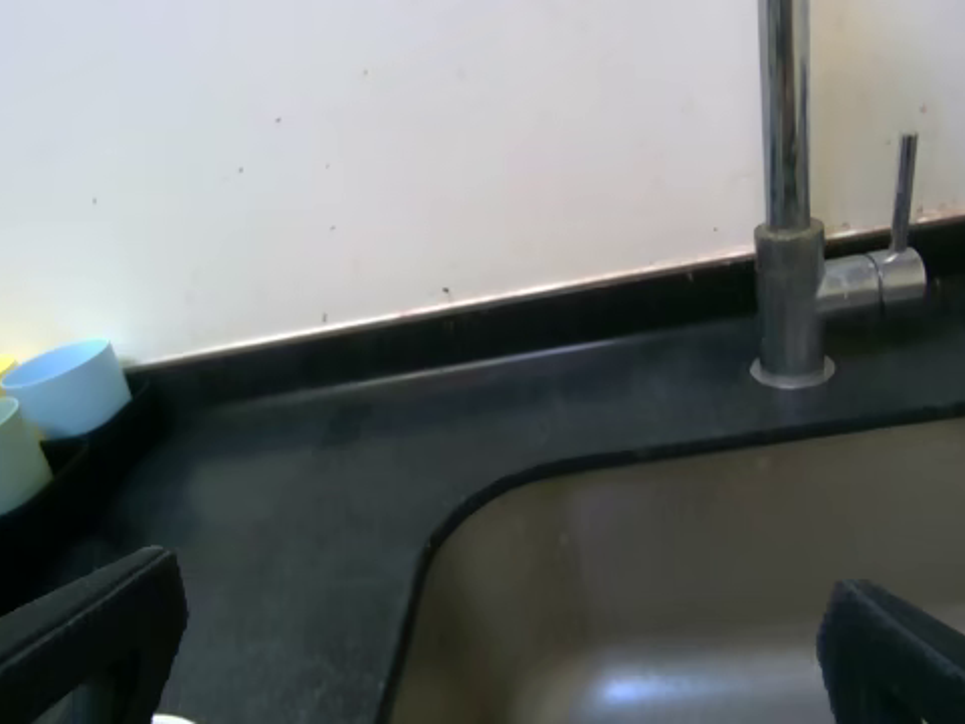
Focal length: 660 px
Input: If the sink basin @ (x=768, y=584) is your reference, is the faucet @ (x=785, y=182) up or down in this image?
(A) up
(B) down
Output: (A) up
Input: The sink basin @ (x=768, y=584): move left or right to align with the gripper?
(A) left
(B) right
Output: (A) left
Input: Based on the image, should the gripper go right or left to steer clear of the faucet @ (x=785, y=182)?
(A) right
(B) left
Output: (B) left
